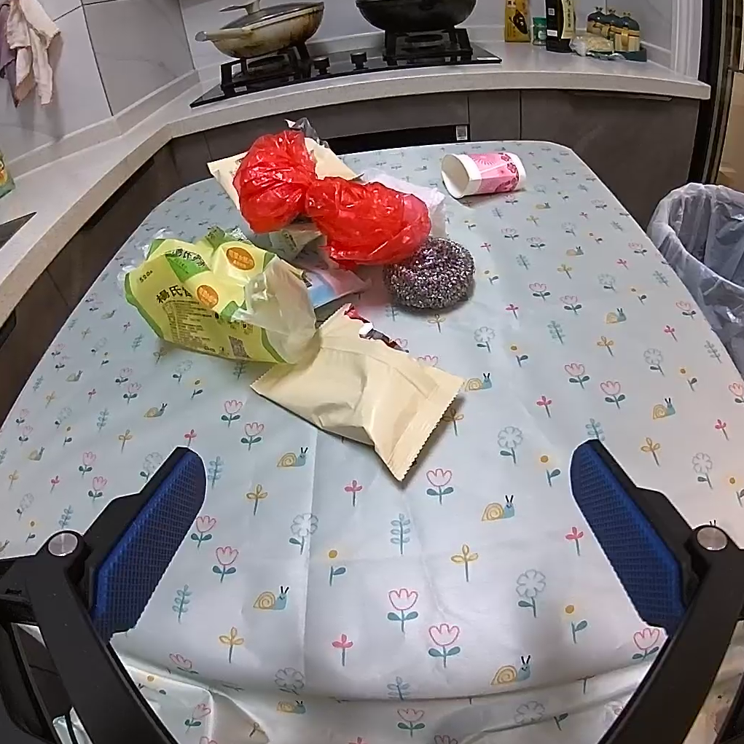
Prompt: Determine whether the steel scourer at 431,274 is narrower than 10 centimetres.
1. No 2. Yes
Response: 2

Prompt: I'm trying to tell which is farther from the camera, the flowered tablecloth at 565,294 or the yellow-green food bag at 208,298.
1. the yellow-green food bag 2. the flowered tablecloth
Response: 2

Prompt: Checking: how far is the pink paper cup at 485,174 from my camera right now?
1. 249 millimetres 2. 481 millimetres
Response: 2

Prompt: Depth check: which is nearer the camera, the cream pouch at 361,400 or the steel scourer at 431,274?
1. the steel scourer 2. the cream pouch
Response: 2

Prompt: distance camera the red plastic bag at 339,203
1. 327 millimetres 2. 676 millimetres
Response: 1

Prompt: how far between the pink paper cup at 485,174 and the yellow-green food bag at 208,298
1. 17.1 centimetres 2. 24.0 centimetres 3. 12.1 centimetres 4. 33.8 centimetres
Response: 4

